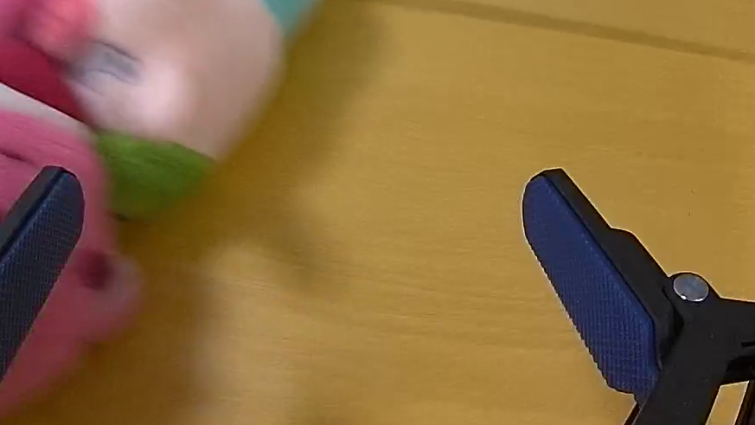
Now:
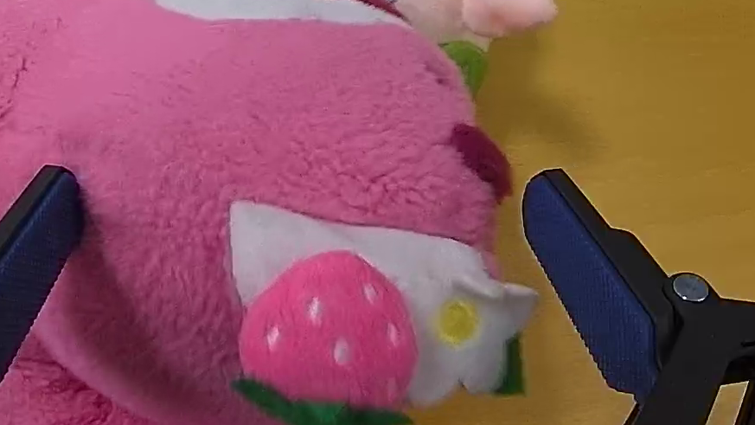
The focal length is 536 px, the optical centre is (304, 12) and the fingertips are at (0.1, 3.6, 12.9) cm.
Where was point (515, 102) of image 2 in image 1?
[258, 210]
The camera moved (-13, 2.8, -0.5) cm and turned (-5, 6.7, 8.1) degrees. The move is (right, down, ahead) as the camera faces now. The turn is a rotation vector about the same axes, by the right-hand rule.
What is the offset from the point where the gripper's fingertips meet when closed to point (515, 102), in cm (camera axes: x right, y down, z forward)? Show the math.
In image 1: (258, 210)
Lens distortion: noticeable, but triangulation still works here
With the camera's turn undone = (258, 210) rotated by (5, -6.7, -8.1) degrees = (221, 170)
Disparity in x = 221 - 515 = -294 px
Pixels from centre = 221 - 304 = -83 px
Depth = (focal length × move right - pixels from centre × move ahead) / disparity = (536 × (-13) - (-83) × (-0.5)) / (-294) = (-6968 - 41.5) / (-294) = -7009.5 / (-294) = 23.8 cm
Right of the camera ≈ 10.0 cm
Down from the camera ≈ 4.3 cm
From the fingertips = (right, down, depth) - fingertips = (10.0, 4.3, 23.8) - (0.1, 3.6, 12.9) = (9.9, 0.7, 10.9) cm
Between the fingers? no
